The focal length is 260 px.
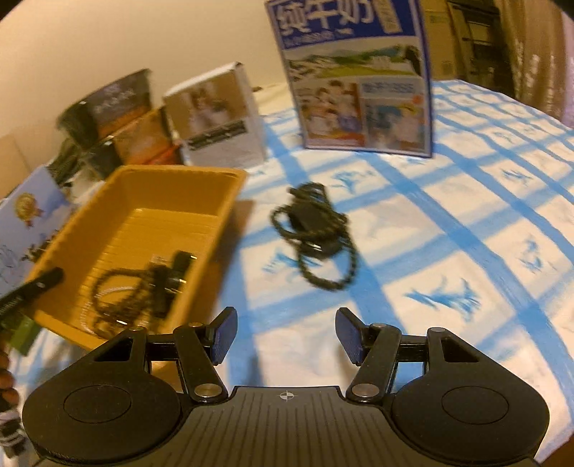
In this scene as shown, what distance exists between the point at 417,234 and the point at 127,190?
0.40m

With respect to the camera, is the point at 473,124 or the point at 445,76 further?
the point at 445,76

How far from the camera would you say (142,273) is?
0.29 meters

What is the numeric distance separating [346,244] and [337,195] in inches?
3.81

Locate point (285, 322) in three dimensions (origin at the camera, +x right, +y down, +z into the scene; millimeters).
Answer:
(-1, 62, 221)

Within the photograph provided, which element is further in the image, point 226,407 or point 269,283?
point 269,283

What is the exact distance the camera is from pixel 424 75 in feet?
0.88

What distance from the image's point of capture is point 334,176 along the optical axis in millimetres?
369

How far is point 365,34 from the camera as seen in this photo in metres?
0.27

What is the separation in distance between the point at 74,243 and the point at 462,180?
51.2cm

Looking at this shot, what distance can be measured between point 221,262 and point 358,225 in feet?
0.52

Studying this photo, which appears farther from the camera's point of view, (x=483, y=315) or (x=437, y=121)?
(x=437, y=121)

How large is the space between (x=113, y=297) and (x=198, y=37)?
3.777 feet

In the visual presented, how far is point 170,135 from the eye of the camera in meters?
0.46

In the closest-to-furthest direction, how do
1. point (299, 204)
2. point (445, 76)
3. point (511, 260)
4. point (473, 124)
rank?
1. point (511, 260)
2. point (299, 204)
3. point (473, 124)
4. point (445, 76)

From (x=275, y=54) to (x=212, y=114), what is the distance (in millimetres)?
875

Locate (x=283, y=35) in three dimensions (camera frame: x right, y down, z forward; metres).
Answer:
(-0.004, -0.329, 0.319)

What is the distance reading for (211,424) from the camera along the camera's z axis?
0.04 meters

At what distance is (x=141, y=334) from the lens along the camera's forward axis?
0.08 meters

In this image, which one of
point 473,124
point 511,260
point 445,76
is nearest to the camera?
point 511,260

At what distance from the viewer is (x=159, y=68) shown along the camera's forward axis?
0.90 metres

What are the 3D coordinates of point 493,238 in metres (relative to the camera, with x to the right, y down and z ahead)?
(0.212, -0.010, 0.215)

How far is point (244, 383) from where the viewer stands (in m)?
0.19
